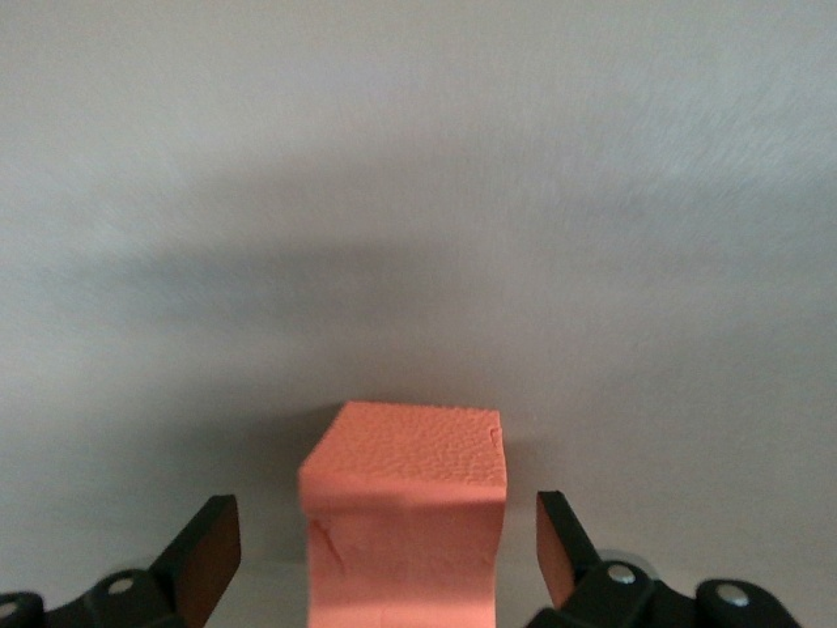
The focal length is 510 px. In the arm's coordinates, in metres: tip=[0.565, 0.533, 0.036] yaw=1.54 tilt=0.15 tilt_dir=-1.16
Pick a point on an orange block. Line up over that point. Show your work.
Orange block: pixel (403, 517)
Spot straight below the gripper: (388, 500)
Offset right in the image ≈ 0.009 m
Offset up in the image ≈ 0.007 m (as if seen from straight overhead; perspective puts the point's pixel below the landing spot)
Image right, in the arm's axes = (cos(yaw), sin(yaw)) = (cos(1.54), sin(1.54)) = (0.031, 1.000)
Image up, in the arm's axes = (-sin(yaw), cos(yaw)) = (-1.000, 0.031)
Move = offset right × image right + offset up × image up = 0.009 × (0.031, 1.000) + 0.007 × (-1.000, 0.031) = (-0.007, 0.009) m
Goal = tip + move = (0.565, 0.533) + (-0.007, 0.009) = (0.558, 0.542) m
Length of the move = √((-0.007)² + 0.009²) = 0.011 m
Lined up before moving (within 0.02 m)? 0.011 < 0.02, so yes
